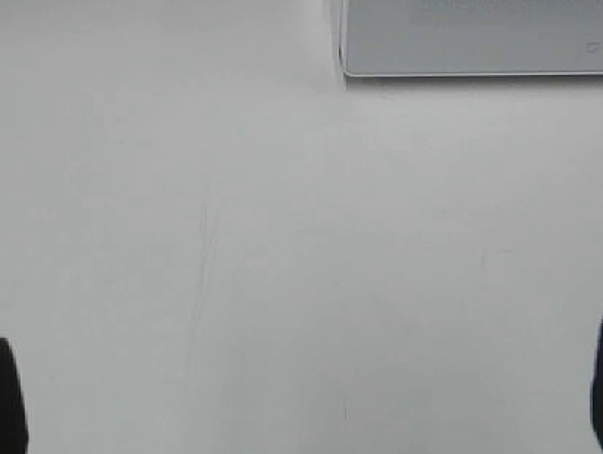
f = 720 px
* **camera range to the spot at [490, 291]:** 41.9 cm
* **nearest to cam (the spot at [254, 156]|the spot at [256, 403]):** the spot at [256, 403]
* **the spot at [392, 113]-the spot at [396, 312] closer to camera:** the spot at [396, 312]
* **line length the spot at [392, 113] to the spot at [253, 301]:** 18.2 cm
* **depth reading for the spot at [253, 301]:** 41.6 cm
